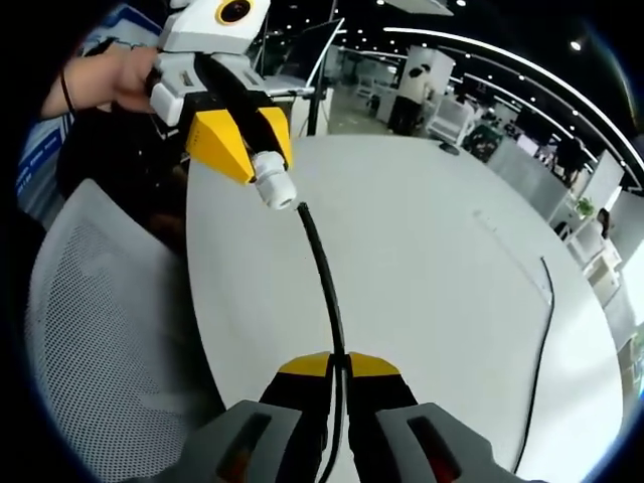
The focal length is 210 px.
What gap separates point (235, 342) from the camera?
0.189 m

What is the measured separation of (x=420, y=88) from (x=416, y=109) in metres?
0.388

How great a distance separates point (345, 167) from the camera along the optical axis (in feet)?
1.512

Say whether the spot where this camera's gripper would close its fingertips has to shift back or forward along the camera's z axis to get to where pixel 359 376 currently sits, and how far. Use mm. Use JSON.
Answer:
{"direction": "back", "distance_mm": 48}

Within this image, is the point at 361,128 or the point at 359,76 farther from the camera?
the point at 359,76

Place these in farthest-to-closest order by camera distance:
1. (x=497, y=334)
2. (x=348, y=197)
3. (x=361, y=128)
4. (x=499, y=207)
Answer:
(x=361, y=128) > (x=499, y=207) > (x=348, y=197) > (x=497, y=334)

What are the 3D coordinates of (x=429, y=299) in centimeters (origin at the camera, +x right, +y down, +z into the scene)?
(13.0, 6.6, 25.9)

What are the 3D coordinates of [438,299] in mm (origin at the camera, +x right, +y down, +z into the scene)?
(146, 67, 260)

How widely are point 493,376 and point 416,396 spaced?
129 millimetres

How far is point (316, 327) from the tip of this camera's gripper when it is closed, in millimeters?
95

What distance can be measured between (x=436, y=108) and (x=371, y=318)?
2876mm

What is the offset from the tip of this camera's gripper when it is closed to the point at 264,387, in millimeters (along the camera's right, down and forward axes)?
(-68, 69, 39)

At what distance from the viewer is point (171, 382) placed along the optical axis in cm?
14.6

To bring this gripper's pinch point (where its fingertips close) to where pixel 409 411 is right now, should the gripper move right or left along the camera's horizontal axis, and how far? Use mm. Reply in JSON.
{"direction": "right", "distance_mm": 21}

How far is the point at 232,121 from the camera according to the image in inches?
3.55

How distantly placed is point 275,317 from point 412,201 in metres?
0.344

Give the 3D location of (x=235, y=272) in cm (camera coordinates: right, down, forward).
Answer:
(-11.8, 2.7, 24.5)

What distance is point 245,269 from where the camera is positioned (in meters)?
0.250

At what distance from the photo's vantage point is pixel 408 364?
7.77 inches

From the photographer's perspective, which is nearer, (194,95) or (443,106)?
(194,95)

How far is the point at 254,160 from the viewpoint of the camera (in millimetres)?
101

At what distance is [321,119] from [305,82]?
151.4 cm

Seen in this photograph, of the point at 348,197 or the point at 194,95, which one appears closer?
the point at 194,95

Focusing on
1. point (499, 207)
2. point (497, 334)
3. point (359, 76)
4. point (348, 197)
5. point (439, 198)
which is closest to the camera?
point (497, 334)

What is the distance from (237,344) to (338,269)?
0.153m

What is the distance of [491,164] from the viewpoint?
78.9 centimetres

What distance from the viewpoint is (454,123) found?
6.383 ft
